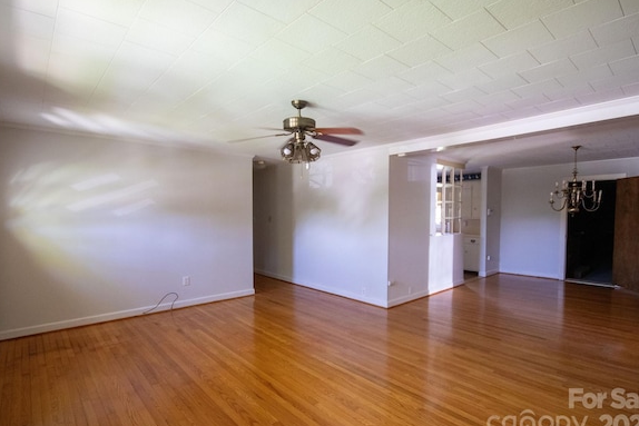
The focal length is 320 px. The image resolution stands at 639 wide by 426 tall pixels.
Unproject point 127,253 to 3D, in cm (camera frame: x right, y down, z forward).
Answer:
(-256, 54, 435)

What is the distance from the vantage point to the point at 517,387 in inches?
101

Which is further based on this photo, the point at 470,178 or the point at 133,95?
the point at 470,178

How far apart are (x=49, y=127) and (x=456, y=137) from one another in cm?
474

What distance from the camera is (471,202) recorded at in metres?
7.37

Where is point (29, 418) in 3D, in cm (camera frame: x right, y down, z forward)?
(-201, 143, 226)

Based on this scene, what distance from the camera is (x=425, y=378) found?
2716 mm

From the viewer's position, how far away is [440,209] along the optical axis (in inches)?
226

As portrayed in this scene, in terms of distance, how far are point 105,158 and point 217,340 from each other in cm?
275

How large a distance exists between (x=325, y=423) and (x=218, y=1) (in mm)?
2538

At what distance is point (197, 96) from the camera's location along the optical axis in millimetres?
2675

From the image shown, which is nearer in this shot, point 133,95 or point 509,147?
point 133,95

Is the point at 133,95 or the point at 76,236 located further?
the point at 76,236

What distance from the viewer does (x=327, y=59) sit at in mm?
2008

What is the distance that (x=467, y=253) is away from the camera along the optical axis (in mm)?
7316

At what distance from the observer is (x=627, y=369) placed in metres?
2.81

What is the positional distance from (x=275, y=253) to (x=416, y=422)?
4995 mm

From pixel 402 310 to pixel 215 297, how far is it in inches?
114

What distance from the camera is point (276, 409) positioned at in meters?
2.32

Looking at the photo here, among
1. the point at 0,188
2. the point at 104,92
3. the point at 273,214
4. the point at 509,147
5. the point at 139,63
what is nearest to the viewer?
the point at 139,63

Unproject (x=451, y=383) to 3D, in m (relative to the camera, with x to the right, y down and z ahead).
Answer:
(1.11, 1.43, 2.64)

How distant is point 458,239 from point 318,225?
2.67m

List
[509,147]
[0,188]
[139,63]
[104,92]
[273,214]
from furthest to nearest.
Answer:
[273,214] → [509,147] → [0,188] → [104,92] → [139,63]
